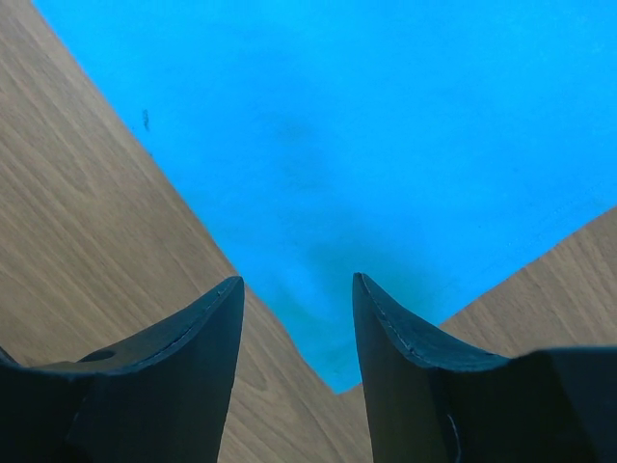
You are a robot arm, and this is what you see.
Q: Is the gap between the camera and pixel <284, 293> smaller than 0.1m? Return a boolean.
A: false
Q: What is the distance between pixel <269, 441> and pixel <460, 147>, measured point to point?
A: Looks like 0.211m.
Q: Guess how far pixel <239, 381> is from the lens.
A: Roughly 0.232m from the viewpoint.
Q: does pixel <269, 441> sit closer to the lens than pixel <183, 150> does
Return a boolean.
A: false
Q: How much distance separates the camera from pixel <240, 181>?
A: Roughly 0.200m from the viewpoint.
